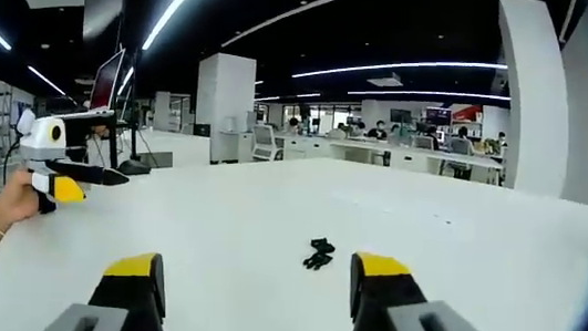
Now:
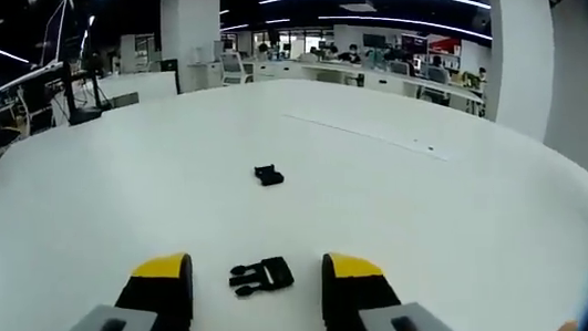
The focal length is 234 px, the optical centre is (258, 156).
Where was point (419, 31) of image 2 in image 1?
[442, 102]
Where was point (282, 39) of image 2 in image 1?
[312, 113]
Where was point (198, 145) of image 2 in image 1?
[256, 217]
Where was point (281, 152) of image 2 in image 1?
[327, 225]
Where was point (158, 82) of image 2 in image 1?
[193, 146]
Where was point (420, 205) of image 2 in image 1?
[440, 267]
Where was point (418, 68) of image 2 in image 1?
[441, 140]
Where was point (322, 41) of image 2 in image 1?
[350, 117]
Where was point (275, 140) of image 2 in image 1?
[322, 217]
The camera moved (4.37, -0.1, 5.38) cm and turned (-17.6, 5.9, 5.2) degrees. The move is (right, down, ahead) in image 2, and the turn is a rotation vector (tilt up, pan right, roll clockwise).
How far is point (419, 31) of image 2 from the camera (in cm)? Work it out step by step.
Match in image 1: (442, 102)
Lens distortion: too large to triangulate
Estimated depth ≈ 392.8 cm
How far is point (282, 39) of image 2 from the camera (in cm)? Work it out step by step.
Match in image 1: (312, 113)
Lens distortion: too large to triangulate
Estimated depth ≈ 504.0 cm
